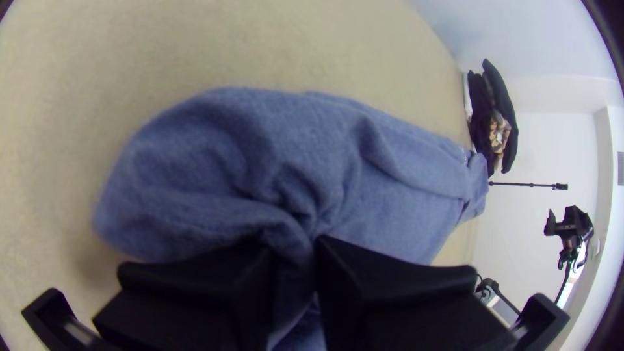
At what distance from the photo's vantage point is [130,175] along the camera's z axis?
70 millimetres

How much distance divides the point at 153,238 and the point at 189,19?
10.5cm

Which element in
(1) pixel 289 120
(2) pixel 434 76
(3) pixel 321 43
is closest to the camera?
(1) pixel 289 120

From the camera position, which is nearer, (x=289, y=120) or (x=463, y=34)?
(x=289, y=120)

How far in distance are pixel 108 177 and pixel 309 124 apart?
3.80 inches

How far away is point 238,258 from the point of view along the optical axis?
67 mm

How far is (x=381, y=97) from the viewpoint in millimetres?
177

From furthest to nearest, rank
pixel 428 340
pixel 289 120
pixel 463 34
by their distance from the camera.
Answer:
pixel 463 34
pixel 289 120
pixel 428 340

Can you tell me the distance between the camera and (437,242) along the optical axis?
21.4 centimetres

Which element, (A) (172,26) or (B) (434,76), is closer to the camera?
(A) (172,26)

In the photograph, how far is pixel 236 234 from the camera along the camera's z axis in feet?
0.28

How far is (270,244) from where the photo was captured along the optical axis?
0.294 feet

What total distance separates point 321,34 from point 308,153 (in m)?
0.10

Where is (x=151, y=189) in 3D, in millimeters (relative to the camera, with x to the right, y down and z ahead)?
(-56, 4, 74)

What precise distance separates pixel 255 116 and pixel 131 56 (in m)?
0.07

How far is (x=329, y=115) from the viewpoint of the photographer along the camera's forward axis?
0.12 m

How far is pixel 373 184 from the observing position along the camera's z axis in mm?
147

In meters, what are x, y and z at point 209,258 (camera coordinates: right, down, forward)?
(-0.026, 0.024, 0.062)

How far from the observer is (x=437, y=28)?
0.45 metres

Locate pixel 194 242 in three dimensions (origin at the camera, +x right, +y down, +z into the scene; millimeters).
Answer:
(-40, 25, 79)

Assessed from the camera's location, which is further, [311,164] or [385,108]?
[385,108]

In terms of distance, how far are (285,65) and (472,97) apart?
0.58 metres

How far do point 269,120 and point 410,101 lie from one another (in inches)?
7.65
